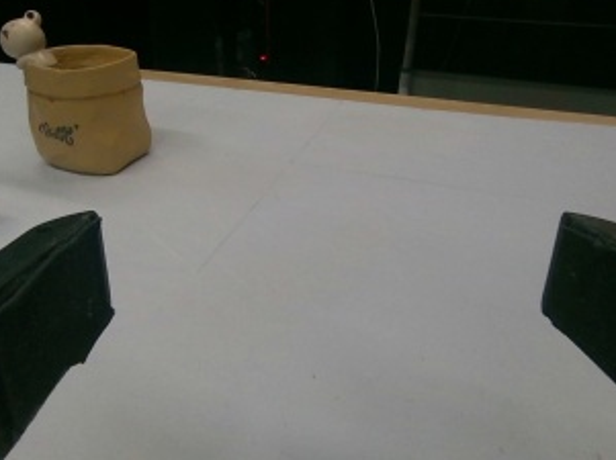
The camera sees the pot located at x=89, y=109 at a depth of 0.295 m.
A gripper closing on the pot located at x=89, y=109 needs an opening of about 0.078 m.
